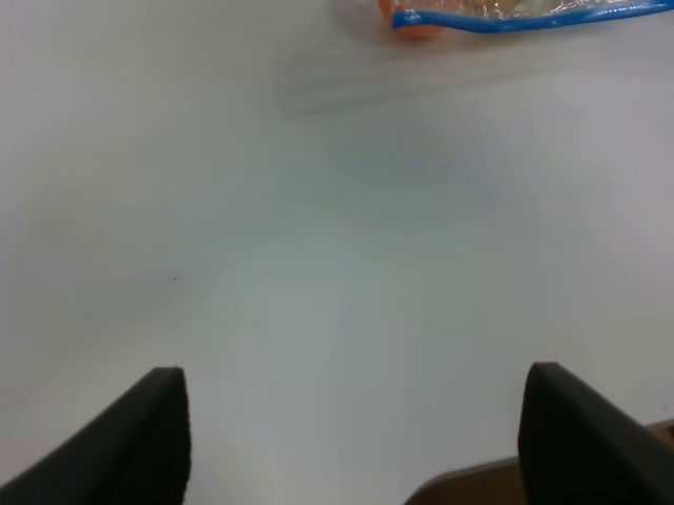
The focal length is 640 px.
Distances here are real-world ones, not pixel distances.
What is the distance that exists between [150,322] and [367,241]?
0.15 m

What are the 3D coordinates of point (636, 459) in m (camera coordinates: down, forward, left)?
(0.027, 0.087, -0.039)

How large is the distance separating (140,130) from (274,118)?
99mm

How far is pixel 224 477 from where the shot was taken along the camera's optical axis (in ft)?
1.12

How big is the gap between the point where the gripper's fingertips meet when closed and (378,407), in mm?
250

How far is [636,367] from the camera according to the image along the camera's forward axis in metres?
0.39

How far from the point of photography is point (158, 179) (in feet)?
1.48

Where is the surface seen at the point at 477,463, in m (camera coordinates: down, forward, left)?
(0.113, 0.350, -0.073)

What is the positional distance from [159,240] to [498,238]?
0.751 feet

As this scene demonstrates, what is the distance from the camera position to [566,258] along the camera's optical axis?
1.414ft

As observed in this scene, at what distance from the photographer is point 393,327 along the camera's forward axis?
15.61 inches

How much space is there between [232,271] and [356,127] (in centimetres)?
15.6

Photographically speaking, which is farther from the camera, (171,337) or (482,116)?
(482,116)

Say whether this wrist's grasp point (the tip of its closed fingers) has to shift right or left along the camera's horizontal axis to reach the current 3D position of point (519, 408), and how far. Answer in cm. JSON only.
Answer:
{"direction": "right", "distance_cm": 9.8}

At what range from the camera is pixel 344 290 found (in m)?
0.41

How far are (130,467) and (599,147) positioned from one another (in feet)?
1.55

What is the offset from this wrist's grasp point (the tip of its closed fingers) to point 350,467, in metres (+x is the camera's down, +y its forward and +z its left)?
(0.084, 0.222, -0.001)

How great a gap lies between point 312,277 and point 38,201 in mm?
195

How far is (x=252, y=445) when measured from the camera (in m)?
0.35

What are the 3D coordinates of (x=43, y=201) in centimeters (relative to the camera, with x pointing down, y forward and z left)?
(-3.7, 43.8, 20.3)

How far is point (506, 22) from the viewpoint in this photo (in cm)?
53.6

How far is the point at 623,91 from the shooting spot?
529 millimetres

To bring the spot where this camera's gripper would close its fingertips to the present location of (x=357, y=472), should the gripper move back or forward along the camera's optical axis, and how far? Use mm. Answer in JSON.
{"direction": "forward", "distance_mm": 221}
